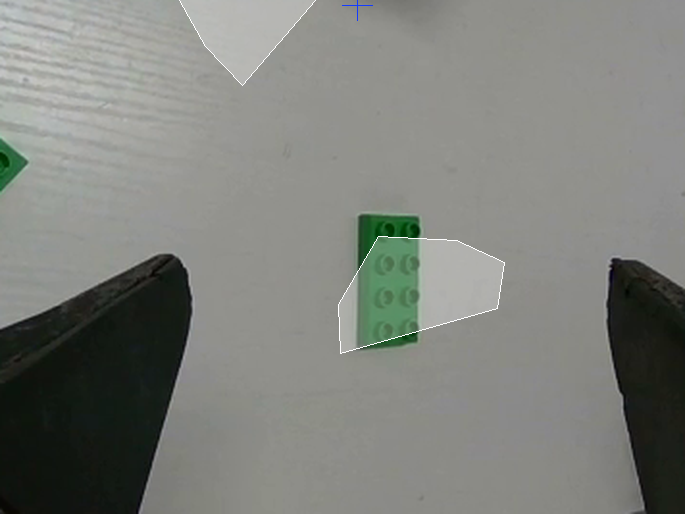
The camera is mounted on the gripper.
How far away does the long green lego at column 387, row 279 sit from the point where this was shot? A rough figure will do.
370 millimetres
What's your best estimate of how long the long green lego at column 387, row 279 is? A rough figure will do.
64 millimetres
